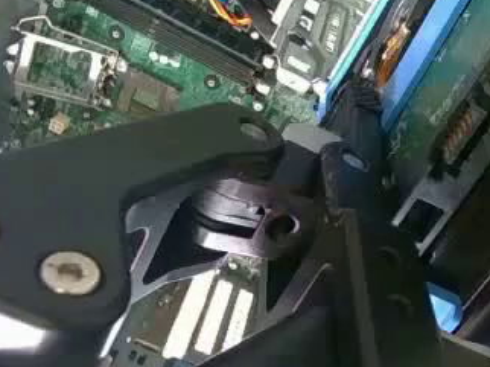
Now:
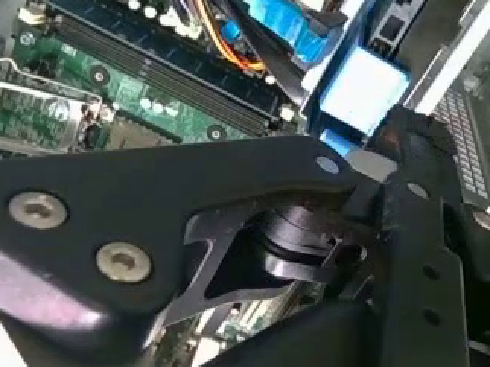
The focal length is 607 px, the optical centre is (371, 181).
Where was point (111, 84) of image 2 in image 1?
[126, 40]
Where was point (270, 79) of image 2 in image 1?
[254, 35]
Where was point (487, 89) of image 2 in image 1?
hidden
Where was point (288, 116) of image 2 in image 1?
[269, 64]
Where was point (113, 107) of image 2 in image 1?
[127, 60]
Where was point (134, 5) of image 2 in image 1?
out of view
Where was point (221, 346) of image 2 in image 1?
[216, 272]
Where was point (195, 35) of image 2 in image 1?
out of view
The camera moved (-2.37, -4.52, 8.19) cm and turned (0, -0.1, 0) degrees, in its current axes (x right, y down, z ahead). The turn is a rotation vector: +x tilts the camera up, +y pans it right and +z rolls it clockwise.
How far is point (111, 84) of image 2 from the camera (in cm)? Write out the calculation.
Same point in image 1: (126, 40)
Lens distortion: small
Without the rotation = (126, 40) rotated by (0, 0.1, 0) degrees = (127, 40)
Disparity in y = 40 - 84 = -44 px
Pixels from centre = 40 - 181 = -141 px
Depth = (focal length * move down - pixels from centre * move ahead) / disparity = (607 * (-4.52) - (-141) * 8.19) / (-44) = (-2743.64 - (-1154.79)) / (-44) = -1588.85 / (-44) = 36.1 cm
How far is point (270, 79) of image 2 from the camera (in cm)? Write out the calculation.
Same point in image 1: (254, 35)
Lens distortion: small
Without the rotation = (254, 35) rotated by (0, 0.1, 0) degrees = (255, 35)
Disparity in y = 35 - 79 = -44 px
Pixels from centre = 35 - 181 = -146 px
Depth = (focal length * move down - pixels from centre * move ahead) / disparity = (607 * (-4.52) - (-146) * 8.19) / (-44) = (-2743.64 - (-1195.74)) / (-44) = -1547.9 / (-44) = 35.2 cm
